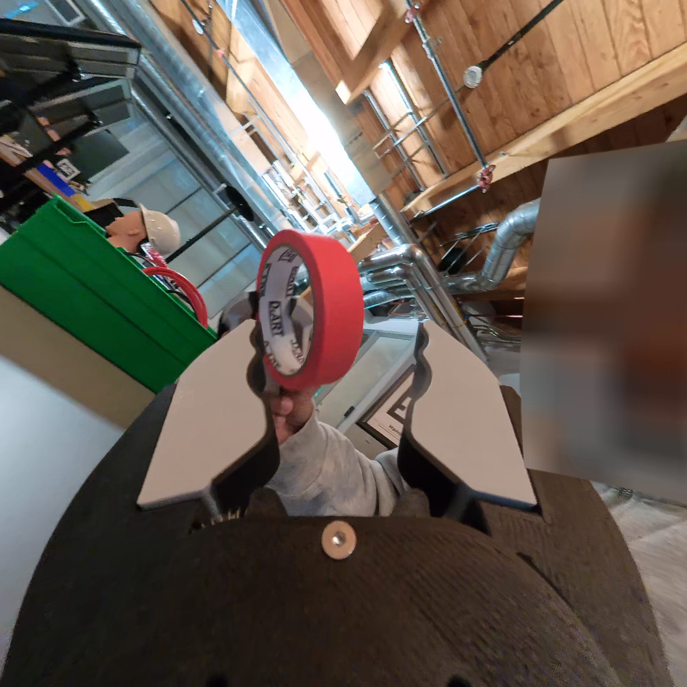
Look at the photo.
Report the depth value at the surface at (436, 294). I need it in metres. A rough figure will do.
Around 2.8 meters.
I need to know: is the surface at (177, 44) over 2 meters from the camera? True or false?
True
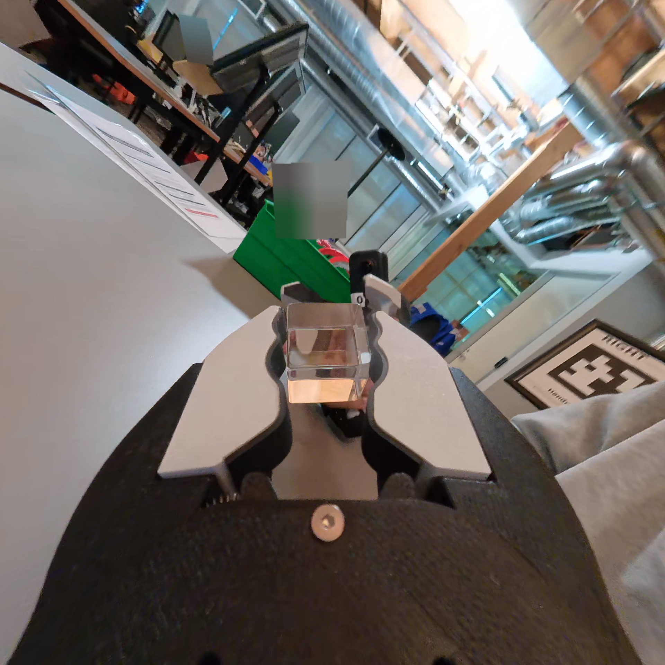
Report the depth value at the surface at (629, 483). I need it in metres. A rough figure will do.
Around 0.3 meters.
I need to know: is the surface at (469, 353) over 8 meters from the camera? True or false?
False
